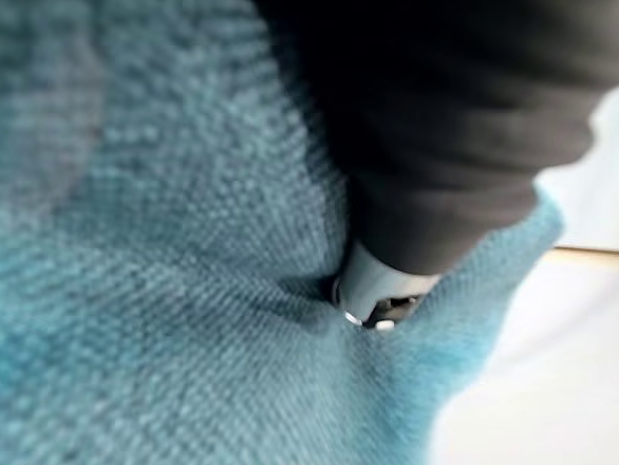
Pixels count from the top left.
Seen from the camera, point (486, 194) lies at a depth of 5.9 centimeters.
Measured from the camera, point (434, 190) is 6.0 centimeters away.
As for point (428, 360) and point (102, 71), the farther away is point (428, 360).
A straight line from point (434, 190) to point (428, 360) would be 7.3 centimeters long.
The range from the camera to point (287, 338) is 8.1 centimeters.
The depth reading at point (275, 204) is 6.7 centimeters.
